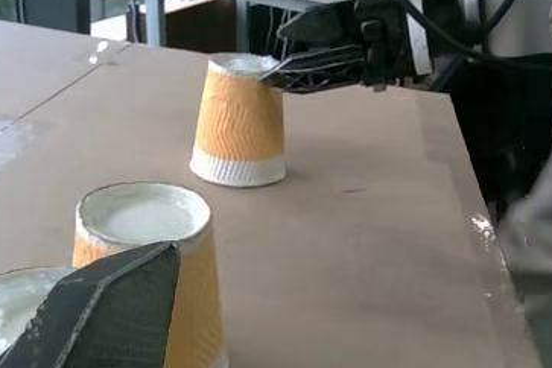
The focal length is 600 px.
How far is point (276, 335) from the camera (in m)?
0.315
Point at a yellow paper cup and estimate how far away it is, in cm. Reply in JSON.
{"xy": [241, 142], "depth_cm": 43.2}
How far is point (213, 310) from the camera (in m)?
0.257
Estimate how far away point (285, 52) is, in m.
0.454
